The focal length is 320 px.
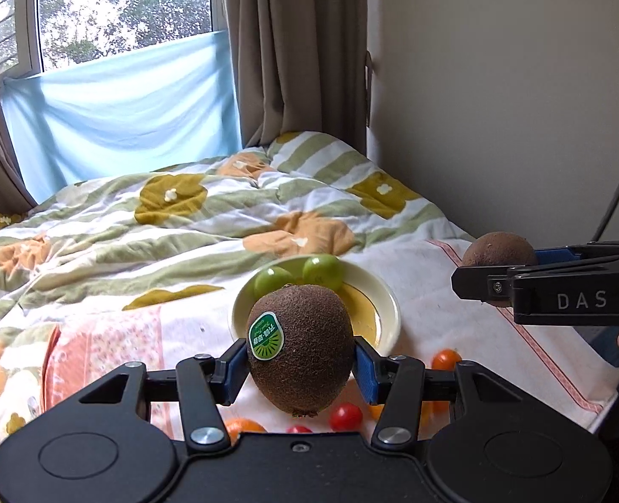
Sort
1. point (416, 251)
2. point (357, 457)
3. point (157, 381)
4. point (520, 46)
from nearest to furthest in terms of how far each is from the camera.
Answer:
point (357, 457) < point (157, 381) < point (416, 251) < point (520, 46)

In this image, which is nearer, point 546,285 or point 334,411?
point 546,285

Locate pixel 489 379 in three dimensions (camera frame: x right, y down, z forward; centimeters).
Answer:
(5.7, 3.9, 8.2)

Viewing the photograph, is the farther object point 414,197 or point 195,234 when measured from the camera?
point 414,197

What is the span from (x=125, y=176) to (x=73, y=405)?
1203 millimetres

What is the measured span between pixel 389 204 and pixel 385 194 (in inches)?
1.93

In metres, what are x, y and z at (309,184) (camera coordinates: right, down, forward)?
(0.000, -0.211, 0.985)

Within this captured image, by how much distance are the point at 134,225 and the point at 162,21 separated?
3.281 feet

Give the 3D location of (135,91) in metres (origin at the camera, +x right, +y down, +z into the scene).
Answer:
(-0.793, -0.760, 1.172)

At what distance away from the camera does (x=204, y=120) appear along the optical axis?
1.390 m

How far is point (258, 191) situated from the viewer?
37.07 inches

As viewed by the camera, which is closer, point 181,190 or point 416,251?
point 416,251

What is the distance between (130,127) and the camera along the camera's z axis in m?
1.250

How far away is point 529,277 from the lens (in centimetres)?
9.7

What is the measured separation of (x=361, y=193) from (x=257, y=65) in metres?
0.679

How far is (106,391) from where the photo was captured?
0.075 metres

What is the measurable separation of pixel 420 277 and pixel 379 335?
14.5 cm

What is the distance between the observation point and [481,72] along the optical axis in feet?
2.612

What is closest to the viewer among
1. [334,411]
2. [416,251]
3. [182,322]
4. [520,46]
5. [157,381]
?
[157,381]

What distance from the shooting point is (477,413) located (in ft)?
0.208

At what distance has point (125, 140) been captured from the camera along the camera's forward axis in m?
1.268

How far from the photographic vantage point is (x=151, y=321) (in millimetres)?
385

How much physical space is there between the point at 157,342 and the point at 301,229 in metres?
0.567
